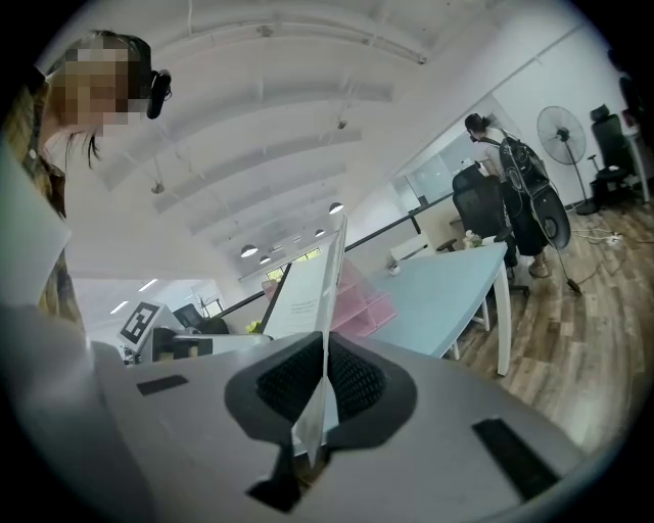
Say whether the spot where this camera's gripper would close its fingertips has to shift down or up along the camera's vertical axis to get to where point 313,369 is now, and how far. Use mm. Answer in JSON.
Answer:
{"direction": "down", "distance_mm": 22}

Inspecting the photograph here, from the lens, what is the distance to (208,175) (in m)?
2.52

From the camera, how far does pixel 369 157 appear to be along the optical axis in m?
3.88

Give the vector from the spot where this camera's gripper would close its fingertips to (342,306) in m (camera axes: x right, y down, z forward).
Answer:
(0.054, 0.102, 0.358)

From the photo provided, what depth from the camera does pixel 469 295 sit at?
0.33m

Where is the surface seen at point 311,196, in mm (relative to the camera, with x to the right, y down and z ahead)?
(-571, -2074, 5045)

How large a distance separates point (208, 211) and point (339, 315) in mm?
4460

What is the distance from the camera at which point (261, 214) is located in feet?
15.08

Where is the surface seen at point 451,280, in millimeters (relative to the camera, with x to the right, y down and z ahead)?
(444, 84, 466)

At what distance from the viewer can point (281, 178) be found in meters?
3.83

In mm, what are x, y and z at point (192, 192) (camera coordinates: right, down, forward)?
(-2961, -1418, 2579)

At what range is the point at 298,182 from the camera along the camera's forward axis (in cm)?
426.0

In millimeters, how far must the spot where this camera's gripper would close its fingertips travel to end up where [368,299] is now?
401

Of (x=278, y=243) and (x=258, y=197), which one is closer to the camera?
(x=258, y=197)

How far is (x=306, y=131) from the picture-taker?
109.47 inches

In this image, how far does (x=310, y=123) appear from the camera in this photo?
2603 mm

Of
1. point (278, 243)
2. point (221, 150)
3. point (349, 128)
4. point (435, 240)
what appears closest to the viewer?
point (435, 240)

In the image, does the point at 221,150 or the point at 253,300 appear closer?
the point at 253,300

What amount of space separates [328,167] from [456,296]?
469.2 centimetres

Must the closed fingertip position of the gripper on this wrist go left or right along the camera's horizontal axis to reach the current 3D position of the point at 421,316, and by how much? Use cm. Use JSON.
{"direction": "right", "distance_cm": 27.5}

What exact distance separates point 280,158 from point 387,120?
2713 millimetres

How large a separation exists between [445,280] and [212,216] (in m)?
4.80

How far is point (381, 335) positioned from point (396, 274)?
52.7 cm

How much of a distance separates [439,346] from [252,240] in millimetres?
5958

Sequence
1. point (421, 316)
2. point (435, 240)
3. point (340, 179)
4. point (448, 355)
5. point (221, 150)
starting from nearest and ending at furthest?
point (421, 316) → point (448, 355) → point (435, 240) → point (221, 150) → point (340, 179)

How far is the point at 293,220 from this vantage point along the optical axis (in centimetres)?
568.9
